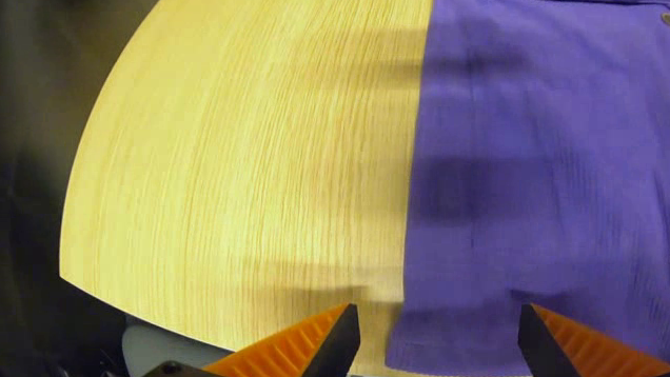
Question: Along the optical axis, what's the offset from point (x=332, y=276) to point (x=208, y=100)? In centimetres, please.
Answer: 7.6 cm

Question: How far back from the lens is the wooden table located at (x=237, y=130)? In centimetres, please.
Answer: 25.8 cm

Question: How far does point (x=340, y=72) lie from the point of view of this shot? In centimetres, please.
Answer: 24.5 cm

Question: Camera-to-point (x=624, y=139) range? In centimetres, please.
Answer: 16.1 cm

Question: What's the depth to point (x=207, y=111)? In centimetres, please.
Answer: 27.6 cm

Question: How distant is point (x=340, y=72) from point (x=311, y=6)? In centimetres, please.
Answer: 10.9 cm

